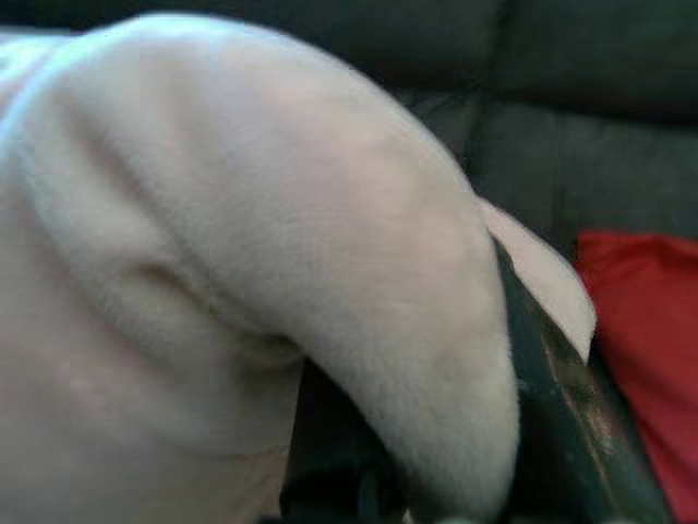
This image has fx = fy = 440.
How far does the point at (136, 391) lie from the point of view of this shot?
7.5 centimeters
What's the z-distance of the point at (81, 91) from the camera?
6.4 centimeters
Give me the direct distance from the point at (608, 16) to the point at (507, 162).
20.1 centimeters
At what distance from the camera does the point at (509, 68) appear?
57.4 centimeters
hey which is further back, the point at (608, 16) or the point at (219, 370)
the point at (608, 16)
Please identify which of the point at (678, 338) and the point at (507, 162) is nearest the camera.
the point at (678, 338)
